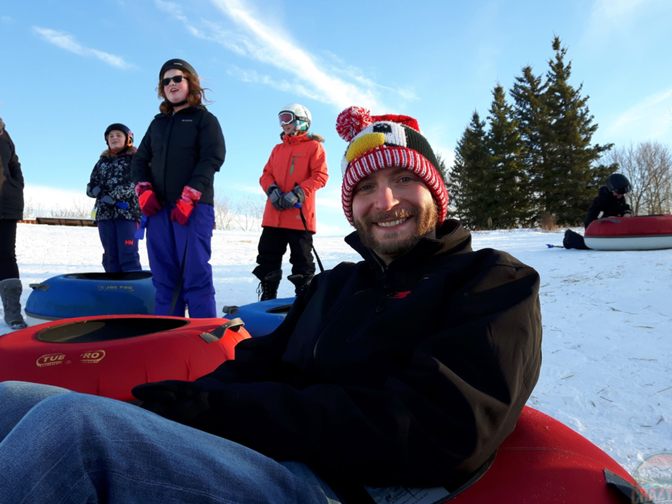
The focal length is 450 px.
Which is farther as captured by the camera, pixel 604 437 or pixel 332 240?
pixel 332 240

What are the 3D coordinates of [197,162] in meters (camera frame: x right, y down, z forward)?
(-1.11, -0.73, 3.54)

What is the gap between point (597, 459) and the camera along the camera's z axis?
112 centimetres

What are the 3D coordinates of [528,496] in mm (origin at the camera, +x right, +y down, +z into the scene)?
(407, 517, 967)

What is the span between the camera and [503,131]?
78.6 ft

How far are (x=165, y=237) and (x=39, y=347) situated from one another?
1.53 metres

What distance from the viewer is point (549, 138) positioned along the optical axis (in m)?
23.2

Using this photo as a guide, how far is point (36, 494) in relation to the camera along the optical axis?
2.27 feet

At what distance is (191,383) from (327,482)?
0.41 meters

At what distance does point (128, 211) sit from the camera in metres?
4.61

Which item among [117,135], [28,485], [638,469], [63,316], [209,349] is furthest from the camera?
[117,135]

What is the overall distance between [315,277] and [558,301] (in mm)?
3191

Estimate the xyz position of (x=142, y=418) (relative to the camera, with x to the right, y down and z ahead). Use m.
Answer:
(-0.36, 0.30, 0.82)

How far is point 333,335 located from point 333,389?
29 centimetres

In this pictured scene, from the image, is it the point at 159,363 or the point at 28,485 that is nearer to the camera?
the point at 28,485

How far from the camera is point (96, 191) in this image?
15.2ft

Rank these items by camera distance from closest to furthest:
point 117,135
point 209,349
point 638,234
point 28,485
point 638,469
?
point 28,485
point 638,469
point 209,349
point 117,135
point 638,234

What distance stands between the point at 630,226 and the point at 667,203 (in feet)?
77.9

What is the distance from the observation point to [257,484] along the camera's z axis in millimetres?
825

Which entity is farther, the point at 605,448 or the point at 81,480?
the point at 605,448

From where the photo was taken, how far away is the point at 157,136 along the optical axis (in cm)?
354

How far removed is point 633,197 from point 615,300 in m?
26.7

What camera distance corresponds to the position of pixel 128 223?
468 centimetres
